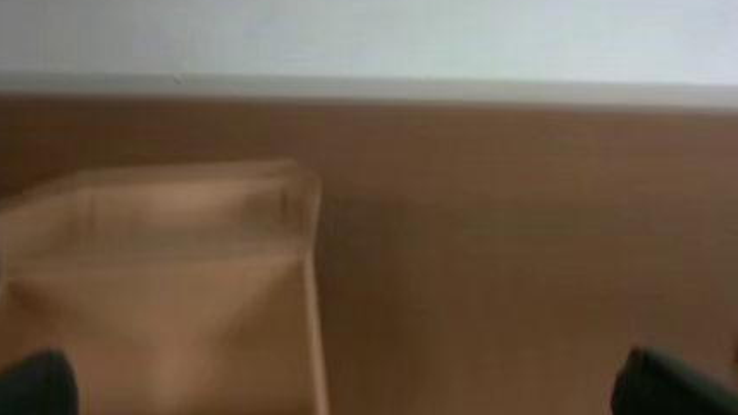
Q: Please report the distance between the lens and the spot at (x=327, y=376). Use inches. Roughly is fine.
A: 16 inches
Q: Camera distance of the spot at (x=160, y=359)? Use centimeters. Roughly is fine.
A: 41 centimeters
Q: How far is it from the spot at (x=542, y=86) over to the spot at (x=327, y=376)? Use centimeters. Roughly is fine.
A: 41 centimeters
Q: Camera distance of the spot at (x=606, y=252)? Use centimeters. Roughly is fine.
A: 50 centimeters
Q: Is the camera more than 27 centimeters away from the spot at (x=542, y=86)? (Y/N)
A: Y
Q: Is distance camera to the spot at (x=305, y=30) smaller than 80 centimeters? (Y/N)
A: Y
